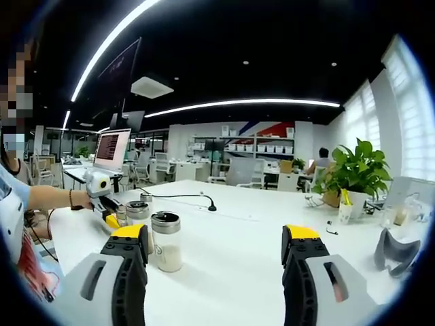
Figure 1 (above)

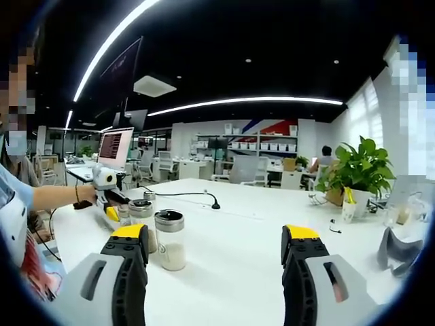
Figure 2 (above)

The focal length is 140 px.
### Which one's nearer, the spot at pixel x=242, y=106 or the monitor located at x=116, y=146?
The monitor located at x=116, y=146

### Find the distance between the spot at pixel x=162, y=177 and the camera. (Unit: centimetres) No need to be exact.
402 cm

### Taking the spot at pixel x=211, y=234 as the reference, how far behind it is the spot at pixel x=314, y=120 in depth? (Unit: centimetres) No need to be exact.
385 cm

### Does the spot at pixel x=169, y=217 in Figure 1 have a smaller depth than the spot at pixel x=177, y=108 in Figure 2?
Yes

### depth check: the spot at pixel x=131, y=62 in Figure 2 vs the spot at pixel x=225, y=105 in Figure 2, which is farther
The spot at pixel x=225, y=105 in Figure 2

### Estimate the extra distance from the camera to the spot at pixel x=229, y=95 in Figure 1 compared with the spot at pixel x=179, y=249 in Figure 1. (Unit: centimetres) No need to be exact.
341 cm

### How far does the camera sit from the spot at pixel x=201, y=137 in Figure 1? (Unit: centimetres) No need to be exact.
562 cm

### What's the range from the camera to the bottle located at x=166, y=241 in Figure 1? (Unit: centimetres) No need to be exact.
22 cm

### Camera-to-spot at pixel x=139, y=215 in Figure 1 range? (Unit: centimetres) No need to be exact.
25 cm

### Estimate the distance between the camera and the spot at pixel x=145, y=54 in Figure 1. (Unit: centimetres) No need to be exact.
169 cm

